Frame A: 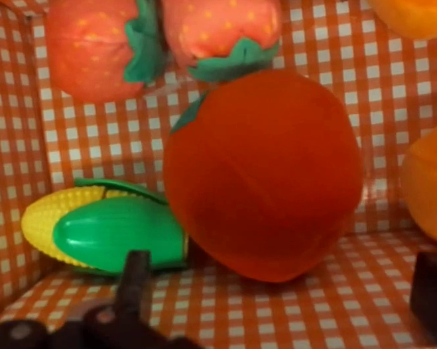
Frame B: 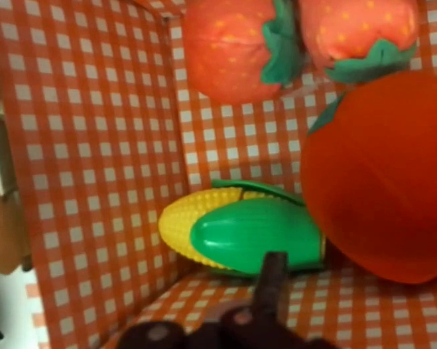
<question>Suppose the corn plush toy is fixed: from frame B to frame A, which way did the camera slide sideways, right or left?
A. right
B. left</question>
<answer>A. right</answer>
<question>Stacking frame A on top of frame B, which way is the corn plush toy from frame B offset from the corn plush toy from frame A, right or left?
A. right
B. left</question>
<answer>A. right</answer>
